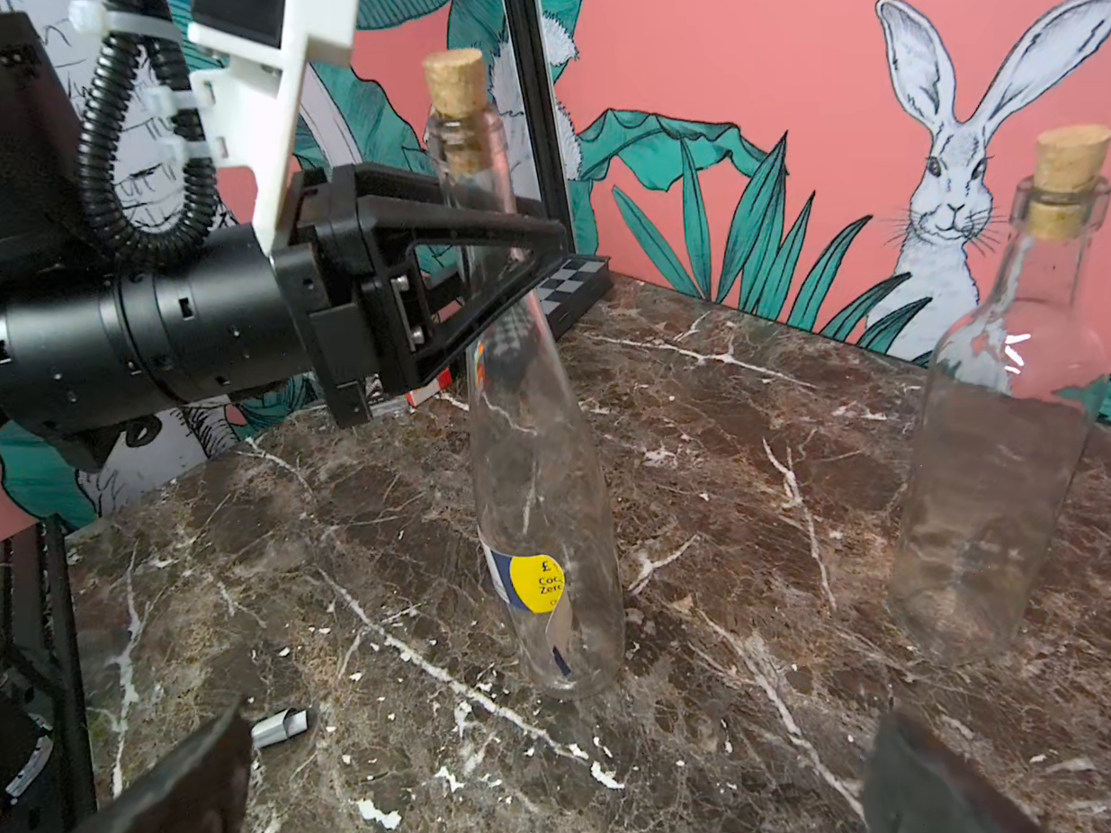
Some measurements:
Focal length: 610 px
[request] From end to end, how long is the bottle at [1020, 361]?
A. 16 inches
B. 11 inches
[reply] B
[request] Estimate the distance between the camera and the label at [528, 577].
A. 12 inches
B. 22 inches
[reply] A
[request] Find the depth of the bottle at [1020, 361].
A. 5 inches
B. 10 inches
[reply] B
